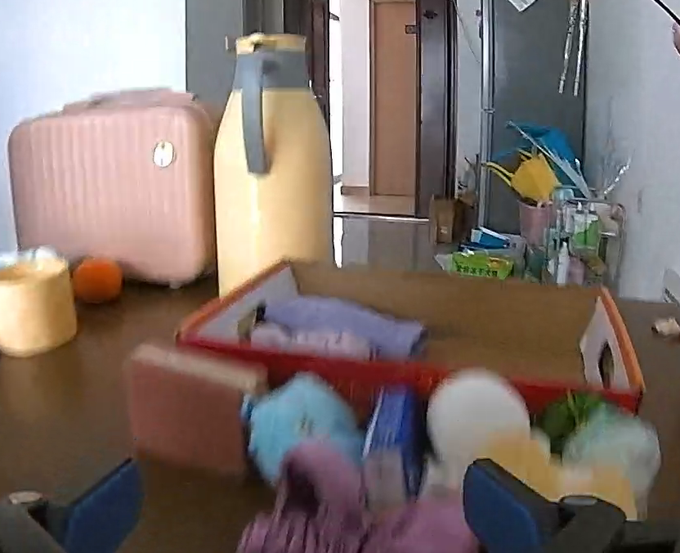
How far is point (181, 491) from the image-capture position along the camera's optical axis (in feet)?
1.189

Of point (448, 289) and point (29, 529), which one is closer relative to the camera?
point (29, 529)

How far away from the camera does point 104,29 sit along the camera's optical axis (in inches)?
112.61

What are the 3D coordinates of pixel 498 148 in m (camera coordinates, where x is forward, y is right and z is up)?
(3.097, 0.835, 0.680)

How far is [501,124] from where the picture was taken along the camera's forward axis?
10.059 feet

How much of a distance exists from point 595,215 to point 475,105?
2.767m

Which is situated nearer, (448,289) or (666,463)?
(666,463)

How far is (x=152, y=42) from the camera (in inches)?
111.48

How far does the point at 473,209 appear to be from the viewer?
3866 mm

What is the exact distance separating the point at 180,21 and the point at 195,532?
9.574 ft

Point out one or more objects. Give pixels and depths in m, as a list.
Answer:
- orange-rimmed box [623,339]: 0.423 m

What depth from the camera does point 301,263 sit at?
0.632m

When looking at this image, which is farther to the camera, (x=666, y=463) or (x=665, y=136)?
(x=665, y=136)

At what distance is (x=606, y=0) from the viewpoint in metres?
2.311

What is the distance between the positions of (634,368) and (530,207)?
252.3 cm

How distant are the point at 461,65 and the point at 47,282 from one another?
4.444m

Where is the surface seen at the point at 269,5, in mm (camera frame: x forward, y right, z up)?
(3969, -472, 1914)

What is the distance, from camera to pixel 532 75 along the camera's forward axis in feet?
9.689
